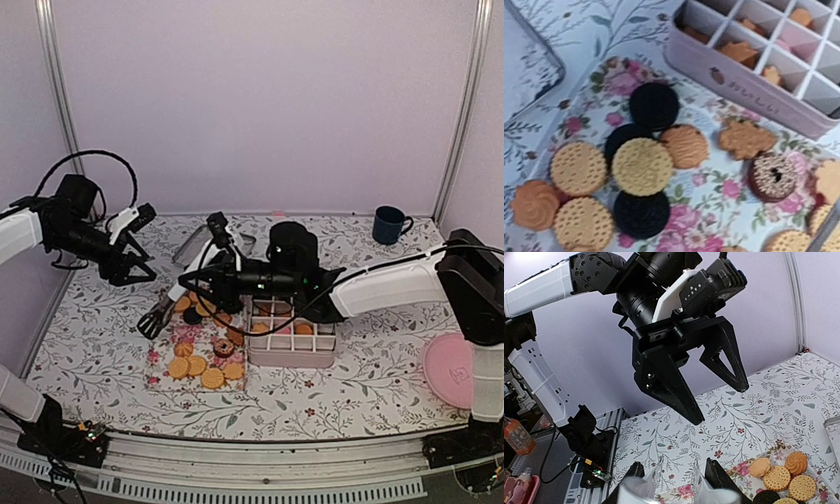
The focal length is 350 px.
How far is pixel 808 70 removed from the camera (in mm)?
302

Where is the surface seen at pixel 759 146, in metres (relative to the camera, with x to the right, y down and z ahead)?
(0.079, 0.018, 0.307)

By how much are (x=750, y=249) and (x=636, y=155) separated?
125 millimetres

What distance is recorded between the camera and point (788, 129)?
12.45 inches

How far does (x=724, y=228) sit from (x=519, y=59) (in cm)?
25.5

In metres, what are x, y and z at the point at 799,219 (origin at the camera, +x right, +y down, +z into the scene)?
(0.116, 0.085, 0.295)

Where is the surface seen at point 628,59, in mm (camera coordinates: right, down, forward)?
(-41, -62, 324)

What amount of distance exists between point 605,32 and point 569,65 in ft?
0.175

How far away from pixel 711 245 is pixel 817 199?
110 millimetres

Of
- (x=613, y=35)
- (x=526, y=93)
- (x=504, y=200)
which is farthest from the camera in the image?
(x=613, y=35)

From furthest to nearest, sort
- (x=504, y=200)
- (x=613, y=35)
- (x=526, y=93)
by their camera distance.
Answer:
(x=613, y=35) → (x=526, y=93) → (x=504, y=200)

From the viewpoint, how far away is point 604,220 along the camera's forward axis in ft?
0.869

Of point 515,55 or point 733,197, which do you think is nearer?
point 733,197

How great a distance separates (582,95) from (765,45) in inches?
6.81

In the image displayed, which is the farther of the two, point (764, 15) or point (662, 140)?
point (764, 15)

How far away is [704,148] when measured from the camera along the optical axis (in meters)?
0.305

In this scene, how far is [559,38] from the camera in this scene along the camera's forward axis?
0.345 m

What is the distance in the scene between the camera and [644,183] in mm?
271

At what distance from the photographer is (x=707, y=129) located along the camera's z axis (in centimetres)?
31.8

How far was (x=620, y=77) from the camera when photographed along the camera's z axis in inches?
13.02

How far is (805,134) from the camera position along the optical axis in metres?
0.312

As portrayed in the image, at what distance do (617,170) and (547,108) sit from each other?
0.099 meters

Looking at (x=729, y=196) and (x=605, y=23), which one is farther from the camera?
(x=605, y=23)
